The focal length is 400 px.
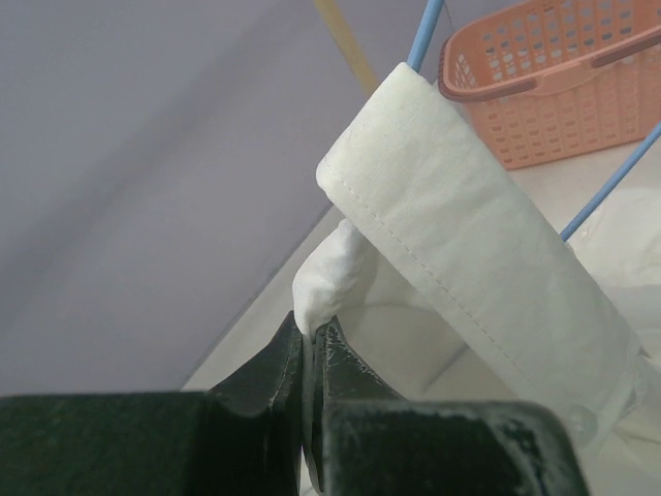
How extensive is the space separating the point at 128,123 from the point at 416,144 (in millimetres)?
617

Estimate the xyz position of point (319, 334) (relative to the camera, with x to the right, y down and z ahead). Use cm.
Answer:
(-0.5, 2.4, 11.6)

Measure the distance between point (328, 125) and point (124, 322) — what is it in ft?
1.711

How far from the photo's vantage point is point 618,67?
44.9cm

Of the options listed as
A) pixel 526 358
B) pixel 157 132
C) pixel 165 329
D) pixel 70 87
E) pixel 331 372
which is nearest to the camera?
pixel 331 372

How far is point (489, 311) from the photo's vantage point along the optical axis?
108 mm

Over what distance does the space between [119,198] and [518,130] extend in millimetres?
598

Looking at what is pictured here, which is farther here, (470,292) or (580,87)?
(580,87)

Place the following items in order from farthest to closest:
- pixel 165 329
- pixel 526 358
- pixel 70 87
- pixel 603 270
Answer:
1. pixel 165 329
2. pixel 70 87
3. pixel 603 270
4. pixel 526 358

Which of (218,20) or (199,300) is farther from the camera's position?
(199,300)

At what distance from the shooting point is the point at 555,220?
53.8 cm

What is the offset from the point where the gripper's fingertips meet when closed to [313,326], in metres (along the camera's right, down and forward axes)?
(0.001, -0.002, -0.027)

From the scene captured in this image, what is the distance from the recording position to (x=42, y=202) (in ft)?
1.839

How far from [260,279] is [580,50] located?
669 millimetres

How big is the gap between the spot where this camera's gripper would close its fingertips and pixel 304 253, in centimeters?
63.0

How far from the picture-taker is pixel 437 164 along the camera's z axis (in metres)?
0.101

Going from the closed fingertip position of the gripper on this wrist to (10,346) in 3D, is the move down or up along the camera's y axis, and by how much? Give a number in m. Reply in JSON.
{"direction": "down", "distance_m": 0.116}

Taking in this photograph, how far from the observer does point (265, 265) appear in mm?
805

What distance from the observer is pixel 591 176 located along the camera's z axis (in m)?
0.548

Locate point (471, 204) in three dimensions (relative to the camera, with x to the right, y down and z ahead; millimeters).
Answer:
(35, -12, 103)

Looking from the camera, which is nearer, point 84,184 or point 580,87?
point 580,87

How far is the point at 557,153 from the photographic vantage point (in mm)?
575

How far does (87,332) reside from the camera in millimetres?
642

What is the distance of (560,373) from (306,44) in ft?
2.446

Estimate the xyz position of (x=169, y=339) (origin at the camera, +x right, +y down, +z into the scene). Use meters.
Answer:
(-0.302, 0.160, 0.729)

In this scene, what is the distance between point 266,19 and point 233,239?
15.10 inches

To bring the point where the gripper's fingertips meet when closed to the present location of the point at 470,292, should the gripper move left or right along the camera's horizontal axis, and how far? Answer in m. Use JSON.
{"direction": "right", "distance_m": 0.044}
